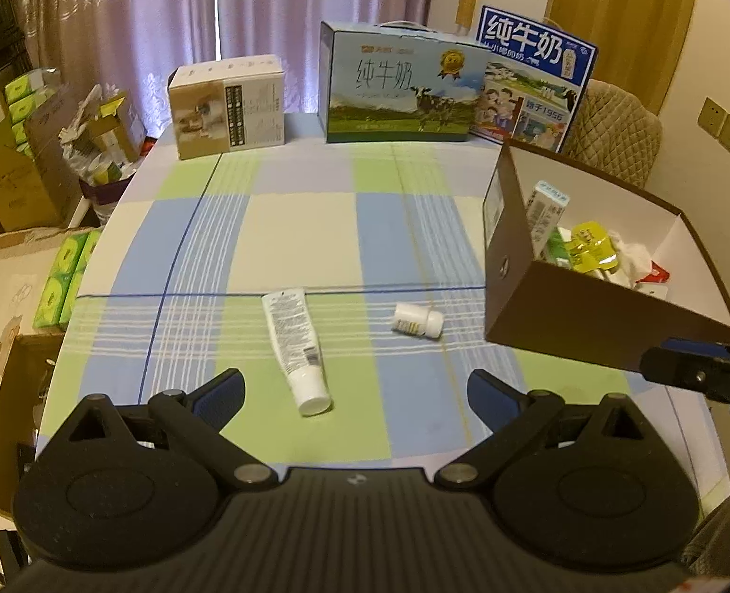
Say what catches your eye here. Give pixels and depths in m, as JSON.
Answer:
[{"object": "white tube", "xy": [297, 347], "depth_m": 0.306}, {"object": "padded chair", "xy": [616, 129], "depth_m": 0.654}, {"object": "light blue milk case", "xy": [399, 83], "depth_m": 0.498}, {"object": "beige box", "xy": [228, 113], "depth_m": 0.466}, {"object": "dark blue milk case", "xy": [532, 81], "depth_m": 0.517}, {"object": "small white pill bottle", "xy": [417, 320], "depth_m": 0.331}]

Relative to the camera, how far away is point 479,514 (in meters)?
0.05

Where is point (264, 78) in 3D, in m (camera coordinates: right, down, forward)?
(-0.150, -0.327, 0.440)

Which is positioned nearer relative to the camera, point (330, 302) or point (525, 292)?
point (525, 292)

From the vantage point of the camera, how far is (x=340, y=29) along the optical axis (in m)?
0.41

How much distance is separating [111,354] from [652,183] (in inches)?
50.96

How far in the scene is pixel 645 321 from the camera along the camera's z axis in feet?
0.87

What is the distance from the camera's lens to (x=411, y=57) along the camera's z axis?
464 millimetres

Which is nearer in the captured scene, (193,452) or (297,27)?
(193,452)

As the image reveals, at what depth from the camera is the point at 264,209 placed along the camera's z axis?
44.0cm

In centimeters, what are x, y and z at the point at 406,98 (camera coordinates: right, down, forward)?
(7.1, -33.2, 52.4)

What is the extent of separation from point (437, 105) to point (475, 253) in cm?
30.4

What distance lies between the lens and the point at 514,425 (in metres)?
0.08

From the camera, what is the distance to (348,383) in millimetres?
307

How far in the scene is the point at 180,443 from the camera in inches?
2.73

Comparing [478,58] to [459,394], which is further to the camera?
[478,58]

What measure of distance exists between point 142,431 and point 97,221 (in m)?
1.19

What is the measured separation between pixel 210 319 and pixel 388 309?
182 mm
